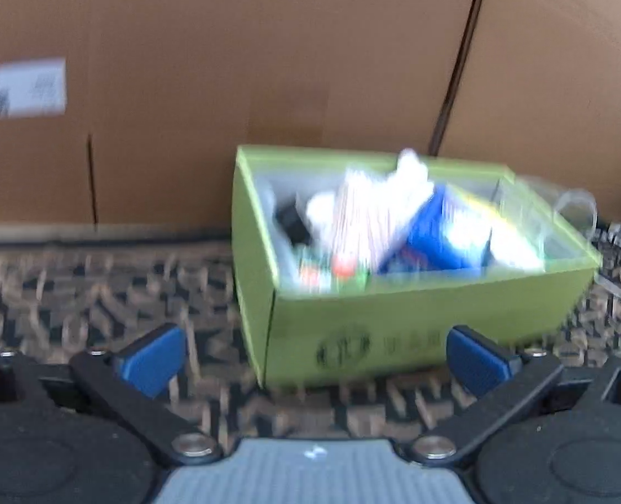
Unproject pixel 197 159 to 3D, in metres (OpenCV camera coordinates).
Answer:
(-0.097, -0.079, 0.337)

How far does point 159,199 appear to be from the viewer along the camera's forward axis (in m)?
0.345

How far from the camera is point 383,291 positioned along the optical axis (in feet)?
0.682

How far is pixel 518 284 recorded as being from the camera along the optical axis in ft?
0.795

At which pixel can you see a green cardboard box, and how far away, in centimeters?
(423, 328), 24.3 centimeters

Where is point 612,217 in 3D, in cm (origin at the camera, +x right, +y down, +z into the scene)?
(54.9, -5.4, 59.7)

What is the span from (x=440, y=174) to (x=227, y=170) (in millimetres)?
199

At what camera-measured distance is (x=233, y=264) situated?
0.312 metres

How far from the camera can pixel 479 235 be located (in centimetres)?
28.8

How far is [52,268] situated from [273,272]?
0.195 meters

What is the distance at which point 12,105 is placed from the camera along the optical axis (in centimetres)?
25.1

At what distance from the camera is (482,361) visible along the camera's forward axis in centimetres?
10.6

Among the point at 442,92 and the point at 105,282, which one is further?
the point at 442,92

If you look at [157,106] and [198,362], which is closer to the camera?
[198,362]

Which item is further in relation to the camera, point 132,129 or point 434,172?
point 434,172

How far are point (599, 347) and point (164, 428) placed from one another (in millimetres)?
375

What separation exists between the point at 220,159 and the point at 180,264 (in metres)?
0.100

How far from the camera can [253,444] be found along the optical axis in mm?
65
